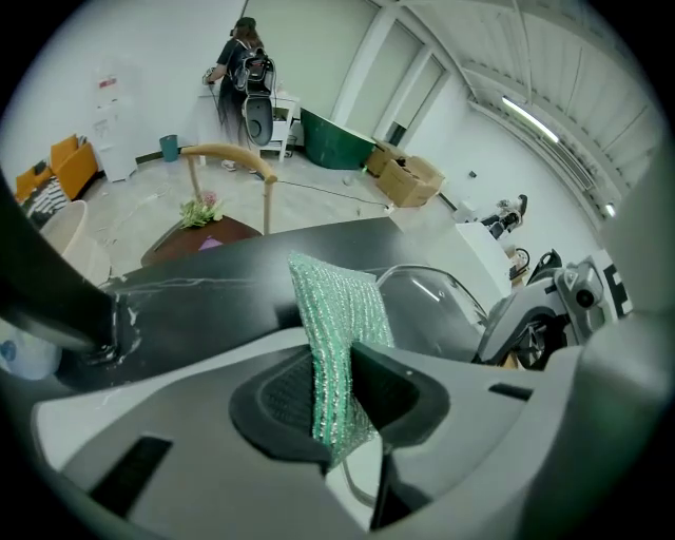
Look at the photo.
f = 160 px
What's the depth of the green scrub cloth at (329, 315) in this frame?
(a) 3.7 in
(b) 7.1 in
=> a
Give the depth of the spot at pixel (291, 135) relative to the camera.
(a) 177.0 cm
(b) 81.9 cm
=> a
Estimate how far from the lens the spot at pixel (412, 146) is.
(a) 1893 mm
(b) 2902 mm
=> b
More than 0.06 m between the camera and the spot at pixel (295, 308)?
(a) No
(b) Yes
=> b
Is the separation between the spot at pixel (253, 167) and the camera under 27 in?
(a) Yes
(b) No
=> a
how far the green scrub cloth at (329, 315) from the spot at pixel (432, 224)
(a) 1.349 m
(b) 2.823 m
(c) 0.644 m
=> b
